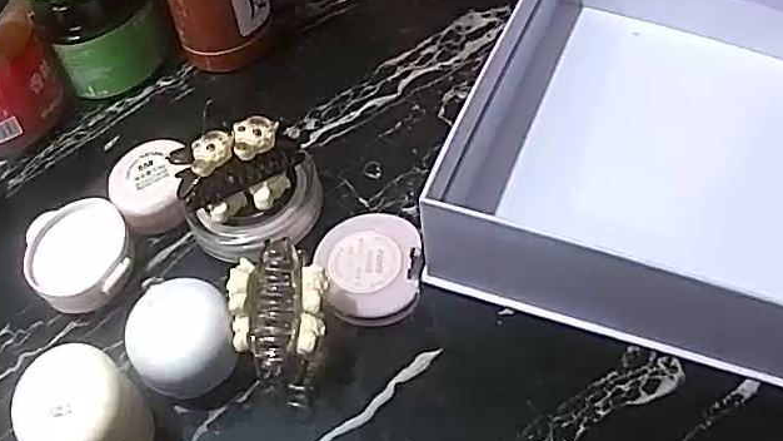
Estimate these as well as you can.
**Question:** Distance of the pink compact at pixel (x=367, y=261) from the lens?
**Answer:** 306 millimeters from the camera.

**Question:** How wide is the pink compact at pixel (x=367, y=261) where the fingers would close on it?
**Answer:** Something like 41 millimeters.

